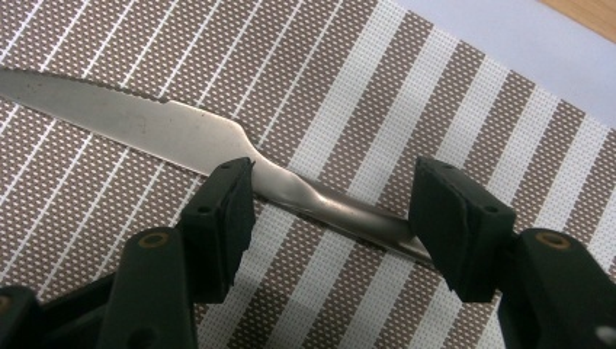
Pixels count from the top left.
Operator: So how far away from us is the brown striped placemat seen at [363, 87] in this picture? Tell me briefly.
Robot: In camera coordinates, the brown striped placemat seen at [363, 87] has a depth of 11.4 centimeters.
